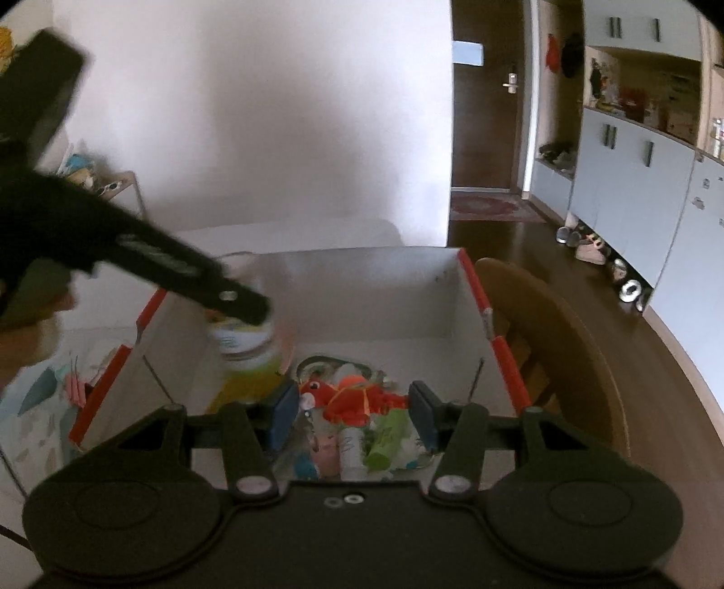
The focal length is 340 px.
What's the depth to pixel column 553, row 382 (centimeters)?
Depth: 31.5 cm.
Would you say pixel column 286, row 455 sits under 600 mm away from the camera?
yes
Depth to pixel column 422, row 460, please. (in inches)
It's 9.0 in away.
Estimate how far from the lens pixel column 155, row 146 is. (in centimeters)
Estimated at 102.3 cm.
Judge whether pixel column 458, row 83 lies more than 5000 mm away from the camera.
no
